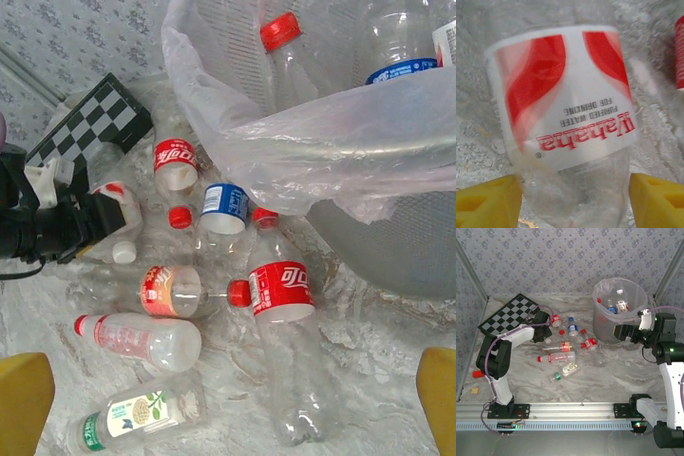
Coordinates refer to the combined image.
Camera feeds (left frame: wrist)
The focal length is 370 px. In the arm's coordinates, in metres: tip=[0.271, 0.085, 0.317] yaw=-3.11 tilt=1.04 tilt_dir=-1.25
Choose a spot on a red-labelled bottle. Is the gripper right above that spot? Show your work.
Red-labelled bottle: at (279, 295)
Going straight down, the gripper lands at: (386, 420)
Offset right in the picture ≈ -0.068 m
Offset up in the picture ≈ 0.109 m
Picture right, in the arm's axes = (cos(yaw), sin(yaw)) = (cos(-3.11), sin(-3.11)) = (-1.000, -0.032)
Picture up, in the arm's axes = (-sin(yaw), cos(yaw)) = (0.032, -1.000)
Move = offset right × picture right + offset up × picture up = -0.068 × (-1.000, -0.032) + 0.109 × (0.032, -1.000) = (0.071, -0.107) m
Goal = tip + move = (0.271, 0.085) + (0.071, -0.107) = (0.342, -0.022) m
Distance to move = √(0.071² + (-0.107)²) = 0.128 m
Lined up (within 0.02 m)? 0.128 ≥ 0.02, so no
